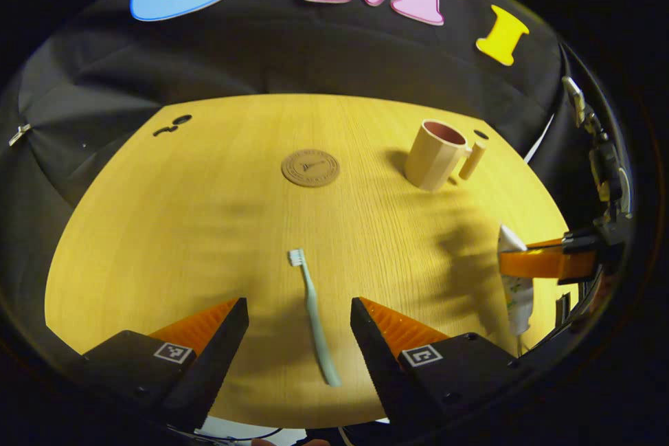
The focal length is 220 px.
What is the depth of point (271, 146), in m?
0.408
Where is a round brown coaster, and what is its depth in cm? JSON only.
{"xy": [310, 168], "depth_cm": 36.9}
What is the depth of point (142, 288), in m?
0.220
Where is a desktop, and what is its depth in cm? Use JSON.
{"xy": [173, 227], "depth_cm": 28.6}
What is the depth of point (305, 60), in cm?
44.0
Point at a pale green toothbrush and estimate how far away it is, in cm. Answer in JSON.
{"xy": [314, 313], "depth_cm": 21.0}
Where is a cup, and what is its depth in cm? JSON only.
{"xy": [437, 153], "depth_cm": 27.8}
